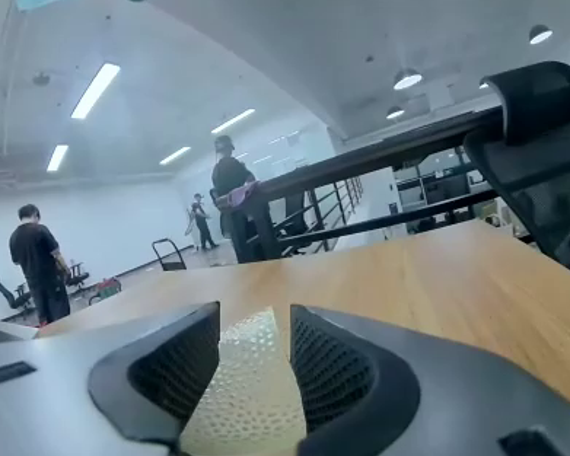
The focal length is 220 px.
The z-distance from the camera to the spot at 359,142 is 561cm.
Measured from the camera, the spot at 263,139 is 521cm away.
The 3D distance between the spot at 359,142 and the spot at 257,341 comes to 621cm.
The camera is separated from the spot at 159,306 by 54cm.
